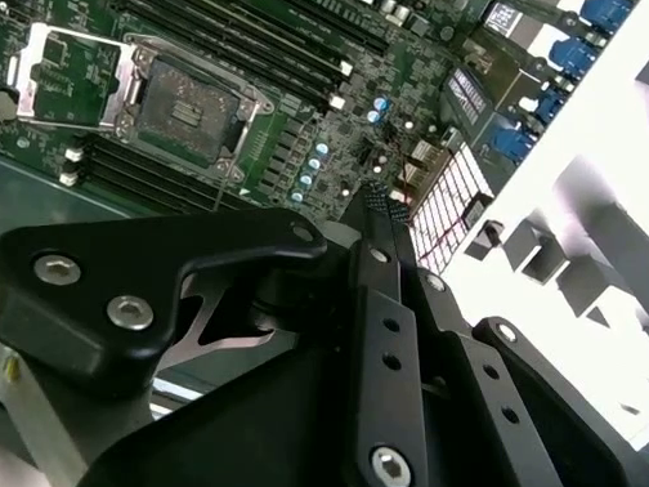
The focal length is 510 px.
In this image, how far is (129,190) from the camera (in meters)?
0.38

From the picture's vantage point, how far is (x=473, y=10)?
1.004 feet

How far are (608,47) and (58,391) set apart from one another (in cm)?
19.1

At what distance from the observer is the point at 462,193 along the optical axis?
0.897 feet

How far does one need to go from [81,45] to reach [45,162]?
3.66 inches

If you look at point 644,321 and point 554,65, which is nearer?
point 554,65

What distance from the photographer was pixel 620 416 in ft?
1.66

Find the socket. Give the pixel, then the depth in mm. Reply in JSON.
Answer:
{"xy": [189, 102], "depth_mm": 343}

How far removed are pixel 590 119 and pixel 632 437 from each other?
0.47 m

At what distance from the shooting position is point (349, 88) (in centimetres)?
32.8

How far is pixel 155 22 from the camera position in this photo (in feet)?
1.05

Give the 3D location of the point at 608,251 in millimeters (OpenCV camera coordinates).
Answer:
(208, 6, 368)

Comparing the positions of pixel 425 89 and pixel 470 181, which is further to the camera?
pixel 425 89

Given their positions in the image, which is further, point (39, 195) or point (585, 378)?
point (585, 378)

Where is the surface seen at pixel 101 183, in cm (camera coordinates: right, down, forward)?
(-16.3, -4.4, 37.6)

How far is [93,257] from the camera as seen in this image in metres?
0.08

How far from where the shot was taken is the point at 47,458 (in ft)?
0.23

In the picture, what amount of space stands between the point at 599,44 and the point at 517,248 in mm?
206
